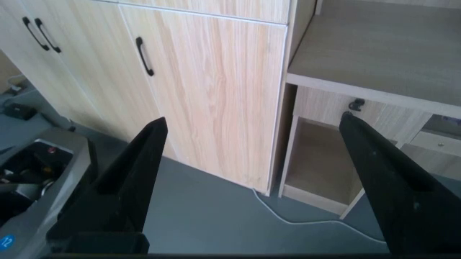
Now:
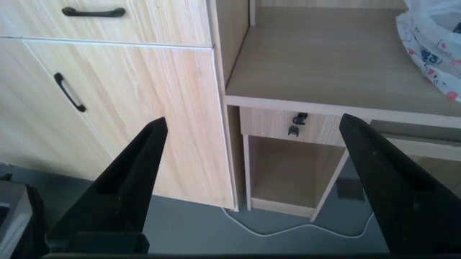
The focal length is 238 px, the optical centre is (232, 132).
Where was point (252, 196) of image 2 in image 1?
[286, 182]
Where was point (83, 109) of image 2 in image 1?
[152, 74]
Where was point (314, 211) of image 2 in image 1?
[346, 208]
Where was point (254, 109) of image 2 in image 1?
[312, 90]
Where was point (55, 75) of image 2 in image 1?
[137, 39]
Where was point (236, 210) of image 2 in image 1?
[267, 194]
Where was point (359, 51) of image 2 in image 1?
[427, 48]
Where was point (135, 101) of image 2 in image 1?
[200, 71]
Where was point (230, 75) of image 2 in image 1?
[292, 57]
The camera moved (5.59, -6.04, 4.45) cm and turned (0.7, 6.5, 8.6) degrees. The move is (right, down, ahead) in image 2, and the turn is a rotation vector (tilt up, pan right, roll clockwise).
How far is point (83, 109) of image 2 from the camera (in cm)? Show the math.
Match in image 1: (152, 74)
Lens distortion: small
With the camera's turn undone = (152, 74) rotated by (-0.7, -6.5, -8.6) degrees = (113, 90)
Parallax in x = 113 − 83 = 30 px
Pixels from centre = 113 − 232 = -119 px
Depth = (focal length × move right − pixels from centre × move ahead) / parallax = (238 × 5.59 − (-119) × 4.45) / 30 = (1330.42 − (-529.55)) / 30 = 1859.97 / 30 = 62.0 cm
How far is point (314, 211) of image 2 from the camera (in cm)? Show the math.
Match in image 1: (346, 208)
Lens distortion: small
With the camera's turn undone = (346, 208) rotated by (-0.7, -6.5, -8.6) degrees = (324, 192)
Parallax in y = 192 − 211 = -19 px
Pixels from centre = 192 − 132 = 60 px
Depth = (focal length × move down − pixels from centre × move ahead) / parallax = (238 × (-6.04) − 60 × 4.45) / (-19) = (-1437.52 − 267) / (-19) = -1704.52 / (-19) = 89.7 cm
